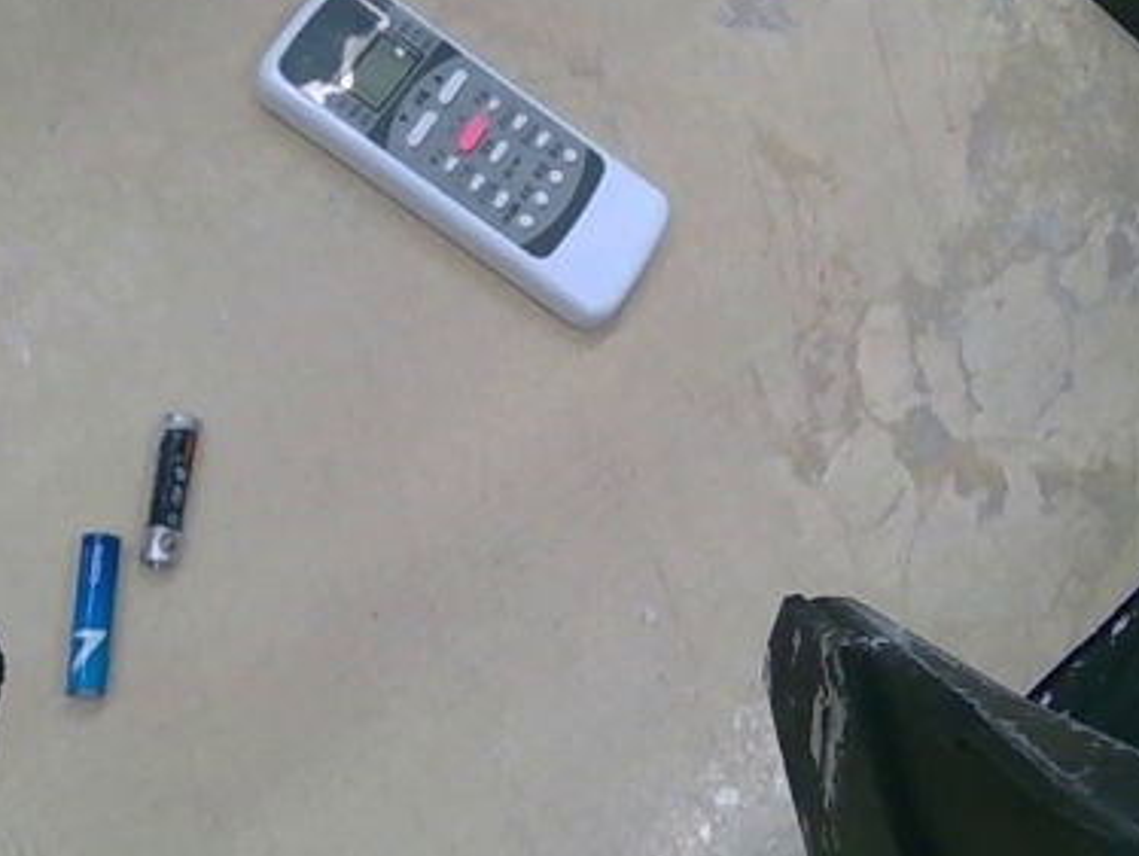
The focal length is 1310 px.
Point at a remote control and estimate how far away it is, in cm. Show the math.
Location: (373, 86)
Endpoints: (291, 24), (641, 273)
Size in the image = √((641 - 291)² + (273 - 24)²) = 430 px
Actual size ≈ 13.2 cm
Distance from the camera = focal length · actual size / size in the image = 1310 · 13.2 / 430 = 40.2 cm
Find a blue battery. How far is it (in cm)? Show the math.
Location: (95, 574)
Endpoints: (85, 699), (101, 535)
Size in the image = √((101 - 85)² + (699 - 535)²) = 165 px
Actual size ≈ 4.2 cm
Distance from the camera = focal length · actual size / size in the image = 1310 · 4.2 / 165 = 33.3 cm
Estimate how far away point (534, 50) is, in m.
0.443
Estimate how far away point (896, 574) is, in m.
0.427
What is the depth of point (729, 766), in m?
0.391
